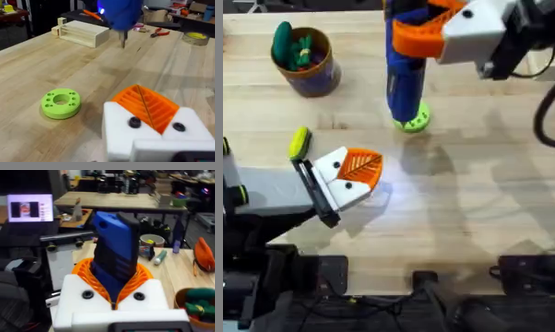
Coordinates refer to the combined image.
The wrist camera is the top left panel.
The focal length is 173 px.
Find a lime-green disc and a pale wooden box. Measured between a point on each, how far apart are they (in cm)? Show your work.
Lime-green disc: pixel (60, 103), depth ≈ 40.7 cm
Pale wooden box: pixel (83, 33), depth ≈ 69.7 cm
Gap in the image plane ≈ 23.7 cm
Depth gap = 69.7 - 40.7 = 29.0 cm
Straight-line distance = √(gap in the image plane² + depth gap²) = √(23.7² + 29.0²) = 37.5 cm
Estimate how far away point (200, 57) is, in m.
0.649
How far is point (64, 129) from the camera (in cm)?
35.0
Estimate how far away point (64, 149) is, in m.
0.313
